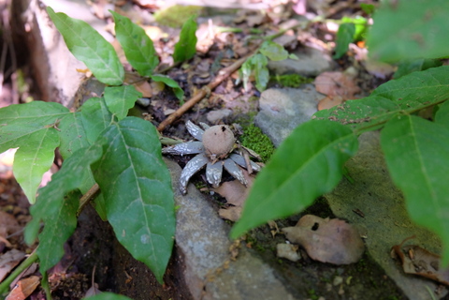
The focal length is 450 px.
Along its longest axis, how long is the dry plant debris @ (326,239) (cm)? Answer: Somewhere around 4.3 cm.
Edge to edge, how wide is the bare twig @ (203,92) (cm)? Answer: The bare twig @ (203,92): about 0.6 cm.
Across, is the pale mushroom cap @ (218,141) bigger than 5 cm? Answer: No.
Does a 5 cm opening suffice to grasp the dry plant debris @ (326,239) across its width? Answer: Yes.
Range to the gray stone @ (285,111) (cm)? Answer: Roughly 32.0 cm from the viewpoint.
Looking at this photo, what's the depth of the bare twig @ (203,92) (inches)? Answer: About 12.9 in.
